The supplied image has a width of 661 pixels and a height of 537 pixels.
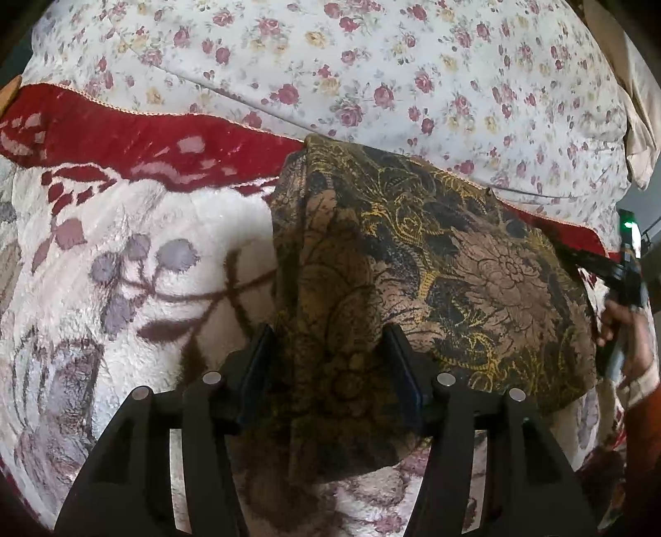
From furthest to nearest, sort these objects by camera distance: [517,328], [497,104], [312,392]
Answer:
1. [497,104]
2. [517,328]
3. [312,392]

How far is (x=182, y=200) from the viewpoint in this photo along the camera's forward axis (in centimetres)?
16.1

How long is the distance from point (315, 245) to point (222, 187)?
119 millimetres

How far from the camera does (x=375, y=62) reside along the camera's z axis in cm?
21.9

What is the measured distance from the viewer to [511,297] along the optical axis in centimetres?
16.1

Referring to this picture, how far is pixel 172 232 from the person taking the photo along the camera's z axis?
0.470ft

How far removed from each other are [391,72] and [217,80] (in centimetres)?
20.2

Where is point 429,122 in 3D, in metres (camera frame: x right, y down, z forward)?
(0.129, -0.187, 0.263)

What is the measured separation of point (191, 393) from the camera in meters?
0.07

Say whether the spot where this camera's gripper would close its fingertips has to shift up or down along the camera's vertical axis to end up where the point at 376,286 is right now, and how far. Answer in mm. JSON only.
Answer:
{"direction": "up", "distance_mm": 27}

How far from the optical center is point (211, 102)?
8.97 inches

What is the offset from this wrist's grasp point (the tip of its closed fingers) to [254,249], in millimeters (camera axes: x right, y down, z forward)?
(-45, -48, 22)

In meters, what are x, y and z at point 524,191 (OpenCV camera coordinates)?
(0.341, -0.136, 0.327)

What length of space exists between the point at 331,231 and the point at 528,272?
0.21 m

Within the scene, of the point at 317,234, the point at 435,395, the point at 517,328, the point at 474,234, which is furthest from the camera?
the point at 474,234

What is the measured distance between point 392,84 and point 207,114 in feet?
0.73

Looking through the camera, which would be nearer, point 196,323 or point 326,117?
point 196,323

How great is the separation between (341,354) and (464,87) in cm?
35.8

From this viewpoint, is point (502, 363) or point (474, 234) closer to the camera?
point (502, 363)

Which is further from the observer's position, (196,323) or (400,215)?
(400,215)

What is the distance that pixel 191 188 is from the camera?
0.17 m

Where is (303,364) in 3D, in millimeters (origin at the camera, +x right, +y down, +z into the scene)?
(-9, 35, 91)

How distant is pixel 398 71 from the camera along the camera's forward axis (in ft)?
0.74

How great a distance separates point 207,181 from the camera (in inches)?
7.14

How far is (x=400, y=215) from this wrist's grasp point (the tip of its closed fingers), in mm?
93

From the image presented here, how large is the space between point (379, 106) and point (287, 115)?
10.9 centimetres

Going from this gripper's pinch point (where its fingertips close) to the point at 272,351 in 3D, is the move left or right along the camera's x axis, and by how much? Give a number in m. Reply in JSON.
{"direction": "left", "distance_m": 0.023}
